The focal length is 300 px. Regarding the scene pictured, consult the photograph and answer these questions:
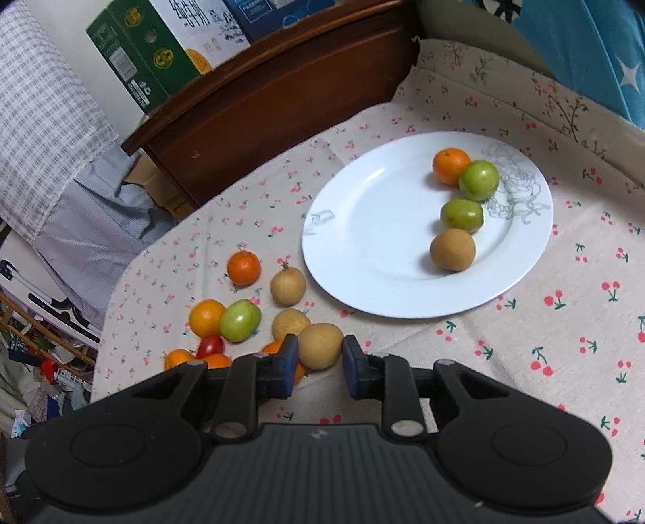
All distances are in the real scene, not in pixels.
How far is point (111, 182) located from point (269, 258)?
1.713 feet

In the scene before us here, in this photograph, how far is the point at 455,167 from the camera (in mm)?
210

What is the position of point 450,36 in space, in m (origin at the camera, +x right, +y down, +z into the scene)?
(0.158, -0.281, 0.252)

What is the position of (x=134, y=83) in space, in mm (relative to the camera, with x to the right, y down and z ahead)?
(-270, -274, 314)

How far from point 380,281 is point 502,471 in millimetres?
163

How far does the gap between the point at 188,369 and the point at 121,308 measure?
15.25 inches

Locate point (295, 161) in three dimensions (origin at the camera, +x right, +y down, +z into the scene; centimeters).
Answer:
(-3.2, -14.6, 38.1)

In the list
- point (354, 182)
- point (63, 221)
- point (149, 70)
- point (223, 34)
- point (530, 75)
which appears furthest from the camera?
point (63, 221)

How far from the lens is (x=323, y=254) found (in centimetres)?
23.5

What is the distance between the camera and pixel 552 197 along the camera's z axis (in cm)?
17.6

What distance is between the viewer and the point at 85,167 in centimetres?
49.2

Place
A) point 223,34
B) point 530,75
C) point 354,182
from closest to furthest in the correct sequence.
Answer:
point 530,75, point 354,182, point 223,34

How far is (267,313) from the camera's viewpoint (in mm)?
242

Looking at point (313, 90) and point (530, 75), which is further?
point (313, 90)

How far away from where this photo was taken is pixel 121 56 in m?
0.28

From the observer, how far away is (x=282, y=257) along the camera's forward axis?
27.7cm

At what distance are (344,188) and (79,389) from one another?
920 millimetres

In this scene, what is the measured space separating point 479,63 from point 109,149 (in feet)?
2.49

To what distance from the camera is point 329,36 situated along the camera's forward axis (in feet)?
1.02

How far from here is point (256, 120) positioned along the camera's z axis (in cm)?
39.8

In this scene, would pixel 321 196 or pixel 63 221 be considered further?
pixel 63 221

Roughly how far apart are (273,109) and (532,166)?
0.35 m

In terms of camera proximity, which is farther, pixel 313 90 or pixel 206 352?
pixel 313 90
